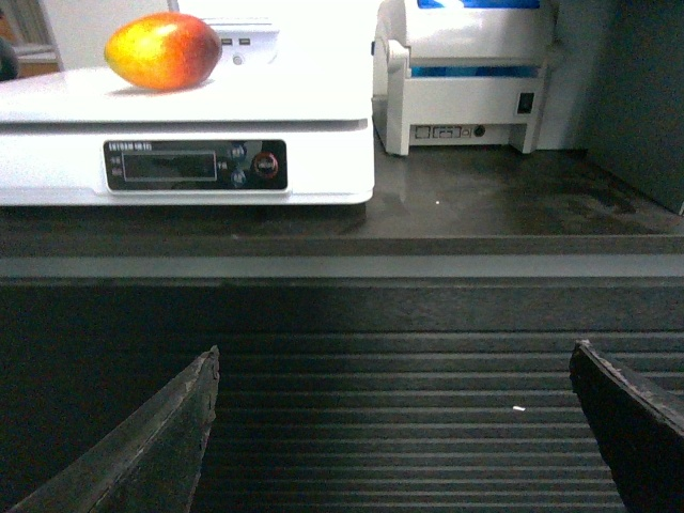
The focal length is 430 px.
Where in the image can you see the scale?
[311, 95]

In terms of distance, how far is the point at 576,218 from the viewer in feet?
1.128

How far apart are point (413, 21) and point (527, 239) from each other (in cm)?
25.6

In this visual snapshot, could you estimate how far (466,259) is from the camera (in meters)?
0.327

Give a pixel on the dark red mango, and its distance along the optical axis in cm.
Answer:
(161,49), 33.0 cm

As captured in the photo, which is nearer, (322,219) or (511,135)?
(322,219)

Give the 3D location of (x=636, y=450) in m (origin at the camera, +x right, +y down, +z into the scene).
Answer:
(0.053, 0.034, 0.080)

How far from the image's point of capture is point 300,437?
16.07 inches

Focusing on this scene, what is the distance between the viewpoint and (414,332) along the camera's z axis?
0.357 m

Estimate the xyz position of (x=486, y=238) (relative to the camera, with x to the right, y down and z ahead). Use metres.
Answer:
(0.101, -0.020, 0.319)

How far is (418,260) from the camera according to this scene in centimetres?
32.7

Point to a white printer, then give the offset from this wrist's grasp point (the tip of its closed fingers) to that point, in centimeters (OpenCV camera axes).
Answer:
(465, 76), offset (11.3, -22.2, 35.2)

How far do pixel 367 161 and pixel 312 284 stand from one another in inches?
4.02

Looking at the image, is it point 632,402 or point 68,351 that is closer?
point 632,402

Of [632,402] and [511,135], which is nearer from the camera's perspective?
[632,402]

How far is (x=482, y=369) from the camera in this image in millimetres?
375

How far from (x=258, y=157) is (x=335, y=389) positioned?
20.9 cm

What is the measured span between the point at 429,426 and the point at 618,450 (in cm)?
34.0

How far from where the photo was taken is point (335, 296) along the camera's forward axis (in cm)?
34.0

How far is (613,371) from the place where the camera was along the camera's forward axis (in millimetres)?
86
